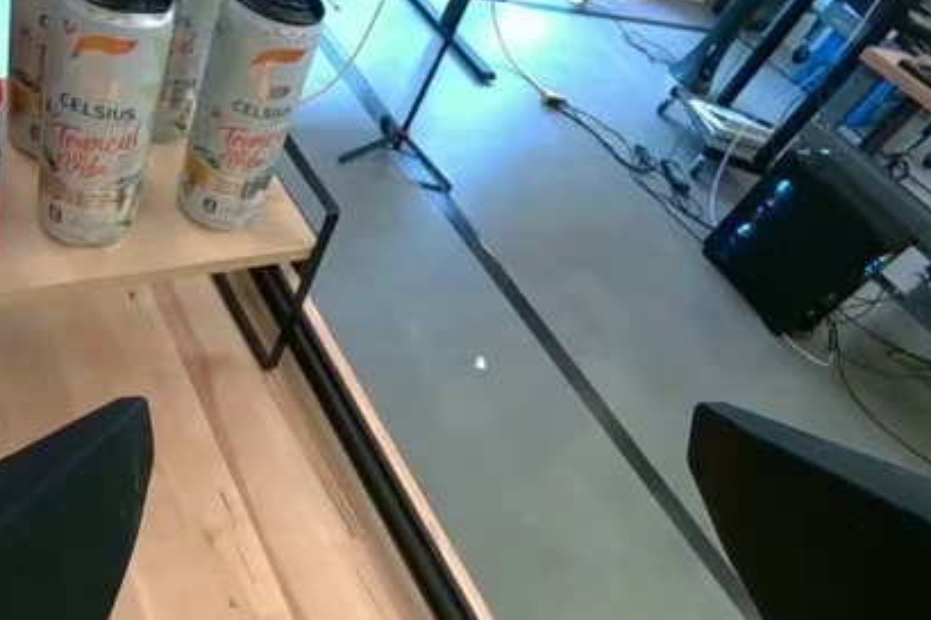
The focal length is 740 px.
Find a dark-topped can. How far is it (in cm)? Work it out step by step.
Location: (269, 28)
Edges: (202, 87), (291, 114)
Apparent span = sqrt((291 - 202)**2 + (114 - 87)**2) = 93 px
Physical span ~ 5.3 cm
Depth = focal length * physical span / apparent span = 740 * 5.3 / 93 = 42.2 cm
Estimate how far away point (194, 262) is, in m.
0.465
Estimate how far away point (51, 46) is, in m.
0.354
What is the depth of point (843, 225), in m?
2.440
